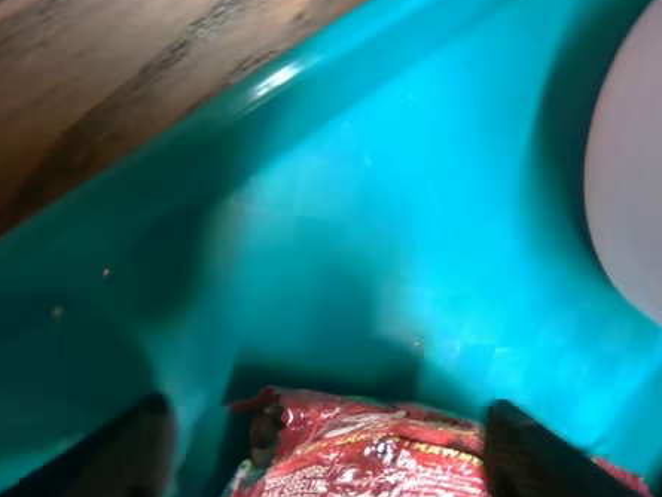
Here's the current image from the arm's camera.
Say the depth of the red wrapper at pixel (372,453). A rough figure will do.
96 mm.
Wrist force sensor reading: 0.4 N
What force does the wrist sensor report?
The wrist sensor reports a force of 0.4 N.
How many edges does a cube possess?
Twelve edges
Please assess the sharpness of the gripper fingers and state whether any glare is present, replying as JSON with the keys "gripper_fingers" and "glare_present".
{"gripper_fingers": "blurred", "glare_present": true}
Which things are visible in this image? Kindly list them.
A teal tray, a shiny red package, a pale rounded object, a wood-grained surface and two dark gripper fingers are visible.
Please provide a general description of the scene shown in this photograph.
The photograph looks closely into a teal tray that rests on a brown, wood-grained surface. A shiny red package lies at the bottom of the view near two dark, blurred gripper fingers, and a pale, rounded object is partly visible at the right. A few small specks are scattered on the tray.
